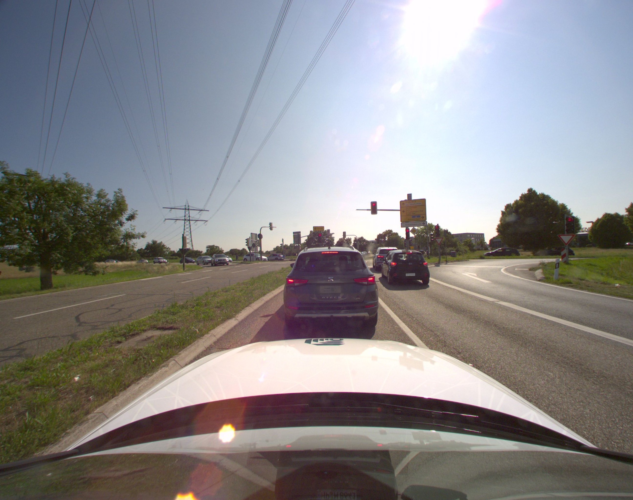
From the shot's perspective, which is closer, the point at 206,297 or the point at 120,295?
the point at 206,297

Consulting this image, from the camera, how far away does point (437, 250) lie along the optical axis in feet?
214

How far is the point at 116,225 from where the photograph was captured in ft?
43.8

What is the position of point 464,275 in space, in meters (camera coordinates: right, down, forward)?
(7.85, 1.44, 12.95)

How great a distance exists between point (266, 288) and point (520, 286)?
9.78m

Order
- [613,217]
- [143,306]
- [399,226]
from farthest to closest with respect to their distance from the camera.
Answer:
1. [613,217]
2. [399,226]
3. [143,306]

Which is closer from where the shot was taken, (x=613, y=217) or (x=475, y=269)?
(x=475, y=269)

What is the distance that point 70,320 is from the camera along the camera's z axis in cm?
544

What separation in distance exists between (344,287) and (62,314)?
7.19 m

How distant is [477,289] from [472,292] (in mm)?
847

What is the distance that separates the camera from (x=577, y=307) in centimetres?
594

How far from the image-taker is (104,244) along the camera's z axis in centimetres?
1425

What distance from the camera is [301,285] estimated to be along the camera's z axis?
415 centimetres

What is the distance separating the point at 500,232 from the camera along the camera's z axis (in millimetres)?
40666

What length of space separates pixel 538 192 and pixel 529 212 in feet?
15.4

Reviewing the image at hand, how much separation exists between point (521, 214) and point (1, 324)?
49.9 m

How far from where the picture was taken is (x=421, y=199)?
78.3ft

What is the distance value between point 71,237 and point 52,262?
129 centimetres

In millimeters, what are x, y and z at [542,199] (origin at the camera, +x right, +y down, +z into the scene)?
(33991, -7404, 36352)

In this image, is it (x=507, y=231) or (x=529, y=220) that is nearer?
(x=529, y=220)

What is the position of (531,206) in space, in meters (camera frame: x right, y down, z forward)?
(31.77, -6.24, 35.68)

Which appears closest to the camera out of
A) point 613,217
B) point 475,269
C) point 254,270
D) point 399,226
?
point 475,269

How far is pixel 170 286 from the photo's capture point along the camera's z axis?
1080 cm
